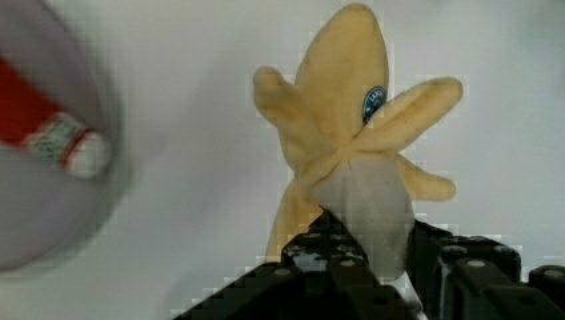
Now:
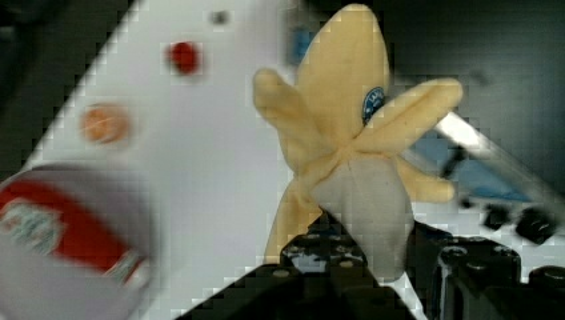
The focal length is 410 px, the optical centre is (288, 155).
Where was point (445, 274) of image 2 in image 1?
on the gripper
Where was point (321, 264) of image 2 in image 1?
on the gripper
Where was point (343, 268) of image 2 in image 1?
on the gripper
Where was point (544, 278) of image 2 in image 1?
on the gripper
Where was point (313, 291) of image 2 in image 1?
on the gripper
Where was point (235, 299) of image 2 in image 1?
on the gripper
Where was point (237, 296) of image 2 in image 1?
on the gripper
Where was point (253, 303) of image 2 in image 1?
on the gripper
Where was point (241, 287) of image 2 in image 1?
on the gripper
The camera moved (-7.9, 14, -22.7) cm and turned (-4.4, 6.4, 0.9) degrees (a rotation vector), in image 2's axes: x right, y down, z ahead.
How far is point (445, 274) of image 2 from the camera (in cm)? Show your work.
In image 1: it moves with the camera, so can't triangulate
Depth ~ 12.7 cm
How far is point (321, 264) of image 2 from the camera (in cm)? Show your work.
In image 1: it moves with the camera, so can't triangulate
Depth ~ 11.4 cm
